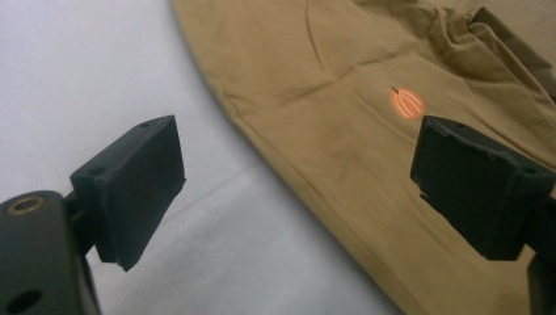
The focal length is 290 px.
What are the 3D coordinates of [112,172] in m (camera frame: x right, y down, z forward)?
(-0.038, 0.003, 0.064)

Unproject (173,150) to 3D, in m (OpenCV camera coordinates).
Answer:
(-0.034, -0.002, 0.092)

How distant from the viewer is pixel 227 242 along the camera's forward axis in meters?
0.128

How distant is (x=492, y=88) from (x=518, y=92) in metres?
0.015

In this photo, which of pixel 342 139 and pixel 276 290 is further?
pixel 342 139

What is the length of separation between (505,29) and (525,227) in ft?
0.608

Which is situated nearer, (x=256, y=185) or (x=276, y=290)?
(x=276, y=290)

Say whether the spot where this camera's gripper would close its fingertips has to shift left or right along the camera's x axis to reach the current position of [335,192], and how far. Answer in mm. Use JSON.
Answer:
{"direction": "right", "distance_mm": 24}

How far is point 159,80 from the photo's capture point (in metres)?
0.171

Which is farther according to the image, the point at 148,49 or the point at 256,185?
the point at 148,49

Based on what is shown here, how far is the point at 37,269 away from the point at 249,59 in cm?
16.1

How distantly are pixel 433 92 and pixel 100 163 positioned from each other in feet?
0.645

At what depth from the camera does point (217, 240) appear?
12.7 cm

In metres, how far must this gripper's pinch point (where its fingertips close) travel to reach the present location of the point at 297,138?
0.049

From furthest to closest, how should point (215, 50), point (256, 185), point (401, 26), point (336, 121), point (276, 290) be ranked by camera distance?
1. point (401, 26)
2. point (215, 50)
3. point (336, 121)
4. point (256, 185)
5. point (276, 290)

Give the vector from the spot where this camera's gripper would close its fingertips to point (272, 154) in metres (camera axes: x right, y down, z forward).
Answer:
(-0.008, 0.003, 0.042)

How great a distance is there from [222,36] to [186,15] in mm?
32

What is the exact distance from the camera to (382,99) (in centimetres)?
17.7

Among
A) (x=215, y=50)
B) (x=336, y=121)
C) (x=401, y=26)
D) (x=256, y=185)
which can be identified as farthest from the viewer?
(x=401, y=26)

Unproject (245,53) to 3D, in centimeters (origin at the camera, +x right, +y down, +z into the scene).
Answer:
(-2.1, -6.9, 18.6)

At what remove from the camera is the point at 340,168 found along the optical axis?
15.1 centimetres

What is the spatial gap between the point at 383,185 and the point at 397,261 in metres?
0.038

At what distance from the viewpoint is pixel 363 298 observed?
122 mm

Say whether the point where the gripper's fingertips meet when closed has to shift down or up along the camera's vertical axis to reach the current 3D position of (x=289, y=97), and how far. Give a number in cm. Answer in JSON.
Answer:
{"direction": "up", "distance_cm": 3.1}

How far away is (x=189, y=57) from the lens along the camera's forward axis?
0.184 m

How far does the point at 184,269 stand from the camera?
0.392ft

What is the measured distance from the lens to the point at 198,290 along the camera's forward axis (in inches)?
4.57
